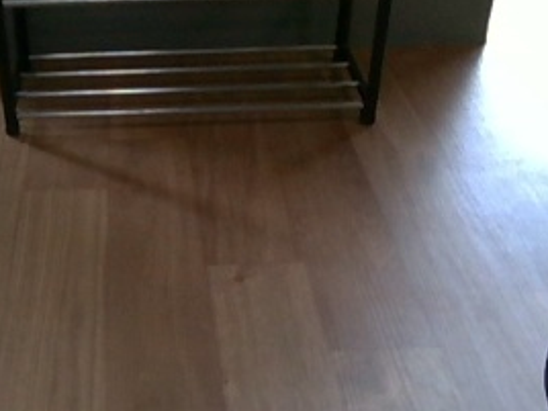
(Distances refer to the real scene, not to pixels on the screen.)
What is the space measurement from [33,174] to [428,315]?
1.624 feet

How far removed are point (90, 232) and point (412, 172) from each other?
41.3 cm

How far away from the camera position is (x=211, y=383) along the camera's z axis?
0.75m

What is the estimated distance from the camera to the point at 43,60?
4.122 ft

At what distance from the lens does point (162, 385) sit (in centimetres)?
74.0

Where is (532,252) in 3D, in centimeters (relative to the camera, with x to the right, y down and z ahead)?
(27.5, 4.9, 93.8)

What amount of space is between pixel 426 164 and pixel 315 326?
35.1 centimetres

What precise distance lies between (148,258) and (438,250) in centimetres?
31.6

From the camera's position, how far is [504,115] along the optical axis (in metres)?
1.21

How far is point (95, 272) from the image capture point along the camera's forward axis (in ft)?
2.79

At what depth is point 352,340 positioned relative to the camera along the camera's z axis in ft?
2.64

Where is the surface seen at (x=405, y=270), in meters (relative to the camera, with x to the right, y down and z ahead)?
(0.136, 0.068, 0.898)

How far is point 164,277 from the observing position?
85.5cm

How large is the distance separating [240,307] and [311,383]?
11.3 centimetres

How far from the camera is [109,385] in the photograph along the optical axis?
0.73 meters

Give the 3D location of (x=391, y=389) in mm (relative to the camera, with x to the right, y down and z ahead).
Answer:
(102, 164, 762)

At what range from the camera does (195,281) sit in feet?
2.81
